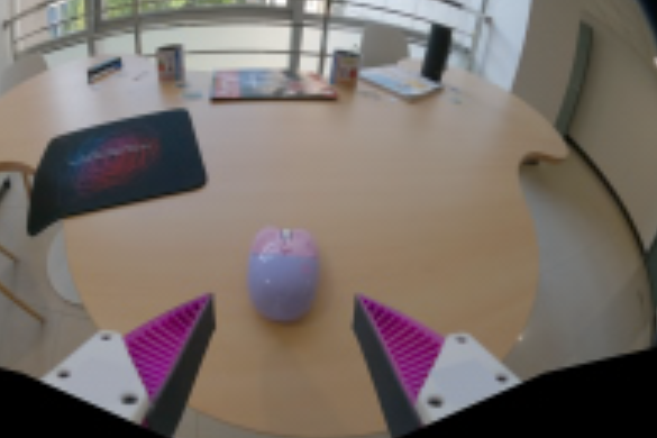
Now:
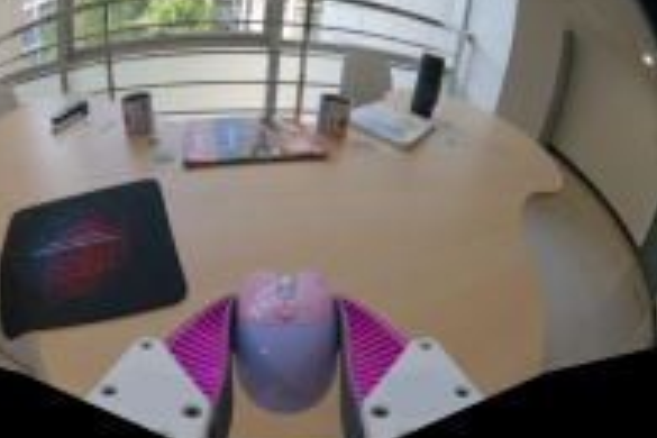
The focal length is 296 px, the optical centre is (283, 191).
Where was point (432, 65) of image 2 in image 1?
[441, 34]
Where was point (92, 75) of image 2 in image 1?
[119, 44]
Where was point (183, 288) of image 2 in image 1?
[204, 178]
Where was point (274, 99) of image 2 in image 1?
[297, 67]
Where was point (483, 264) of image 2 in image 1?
[475, 191]
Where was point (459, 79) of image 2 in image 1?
[477, 59]
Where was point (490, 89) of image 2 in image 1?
[506, 70]
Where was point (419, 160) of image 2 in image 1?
[424, 113]
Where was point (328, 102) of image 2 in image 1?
[339, 56]
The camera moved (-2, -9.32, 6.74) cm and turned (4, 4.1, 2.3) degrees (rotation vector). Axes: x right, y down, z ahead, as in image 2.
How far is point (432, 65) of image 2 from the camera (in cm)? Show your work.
In image 1: (441, 34)
Lens distortion: too large to triangulate
Depth by eye ≈ 77.5 cm
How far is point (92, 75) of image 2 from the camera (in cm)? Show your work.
In image 1: (119, 44)
Lens distortion: too large to triangulate
Depth by eye ≈ 163.1 cm
